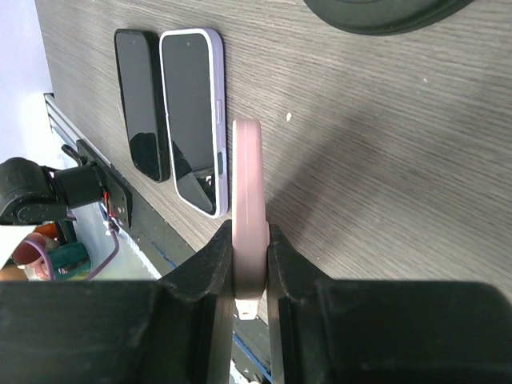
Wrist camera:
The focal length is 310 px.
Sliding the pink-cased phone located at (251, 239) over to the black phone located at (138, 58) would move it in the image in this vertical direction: up.
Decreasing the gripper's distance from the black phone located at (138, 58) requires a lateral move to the left.
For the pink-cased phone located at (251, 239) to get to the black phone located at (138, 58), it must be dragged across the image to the left.
